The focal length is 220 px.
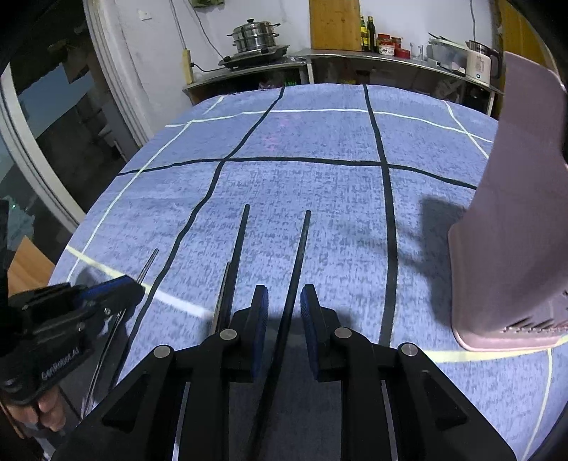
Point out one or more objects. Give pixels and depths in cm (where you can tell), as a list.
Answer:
- black chopstick [300,255]: 14.2 cm
- pink utensil holder [514,231]

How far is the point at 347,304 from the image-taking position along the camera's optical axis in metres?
0.117

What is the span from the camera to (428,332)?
0.095 metres

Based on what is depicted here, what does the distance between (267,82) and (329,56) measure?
0.384 meters

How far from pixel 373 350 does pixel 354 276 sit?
0.214 feet

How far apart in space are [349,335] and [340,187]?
129 millimetres

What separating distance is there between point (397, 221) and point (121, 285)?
0.689 feet

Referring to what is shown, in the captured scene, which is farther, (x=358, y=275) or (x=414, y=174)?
(x=414, y=174)

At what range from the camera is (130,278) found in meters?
0.143

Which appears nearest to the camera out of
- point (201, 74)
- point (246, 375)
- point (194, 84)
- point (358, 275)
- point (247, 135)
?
point (246, 375)

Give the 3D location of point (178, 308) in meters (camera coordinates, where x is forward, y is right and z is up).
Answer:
(0.134, -0.071, -0.048)

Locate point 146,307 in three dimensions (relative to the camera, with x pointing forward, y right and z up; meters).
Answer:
(0.137, -0.102, -0.053)

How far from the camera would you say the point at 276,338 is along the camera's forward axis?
0.113 metres

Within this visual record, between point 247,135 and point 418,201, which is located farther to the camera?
point 247,135

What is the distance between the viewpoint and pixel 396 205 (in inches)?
5.94

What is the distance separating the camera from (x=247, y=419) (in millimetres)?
86

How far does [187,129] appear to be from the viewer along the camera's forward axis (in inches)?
13.19

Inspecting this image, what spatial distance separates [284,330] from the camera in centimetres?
11.5
